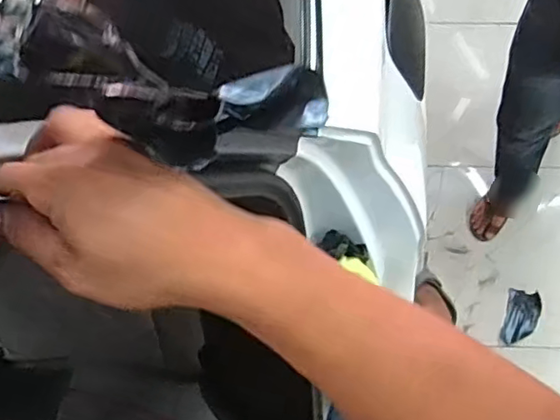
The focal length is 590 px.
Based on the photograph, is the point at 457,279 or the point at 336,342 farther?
the point at 457,279

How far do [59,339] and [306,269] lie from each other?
0.939 metres

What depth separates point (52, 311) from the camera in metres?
1.109

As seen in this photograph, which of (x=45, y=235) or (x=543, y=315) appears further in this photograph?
(x=543, y=315)

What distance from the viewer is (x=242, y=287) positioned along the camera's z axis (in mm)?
285

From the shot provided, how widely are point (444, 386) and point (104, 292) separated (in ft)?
0.551

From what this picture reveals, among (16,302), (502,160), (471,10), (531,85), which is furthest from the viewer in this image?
(471,10)

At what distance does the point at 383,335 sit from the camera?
0.948ft

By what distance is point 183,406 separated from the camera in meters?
1.087

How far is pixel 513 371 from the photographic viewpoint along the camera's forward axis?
283 millimetres

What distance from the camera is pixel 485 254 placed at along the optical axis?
1.873 metres

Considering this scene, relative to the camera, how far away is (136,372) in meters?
1.105

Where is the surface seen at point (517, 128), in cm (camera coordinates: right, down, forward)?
(60.4, -20.7, 144.4)

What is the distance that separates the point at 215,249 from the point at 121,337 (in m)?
0.878

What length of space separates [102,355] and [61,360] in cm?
7.8

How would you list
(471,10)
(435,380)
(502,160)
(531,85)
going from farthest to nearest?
(471,10) > (502,160) > (531,85) > (435,380)

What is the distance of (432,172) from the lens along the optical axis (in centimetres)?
196.5

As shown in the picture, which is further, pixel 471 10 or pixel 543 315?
pixel 471 10

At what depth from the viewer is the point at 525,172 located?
5.715ft

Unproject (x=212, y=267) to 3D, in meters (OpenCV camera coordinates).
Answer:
(-0.031, 0.027, 0.284)

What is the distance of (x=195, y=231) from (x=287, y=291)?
5.2cm

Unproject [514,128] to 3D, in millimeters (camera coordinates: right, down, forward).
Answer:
(600, -207, 1450)

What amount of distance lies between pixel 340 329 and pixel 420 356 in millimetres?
42
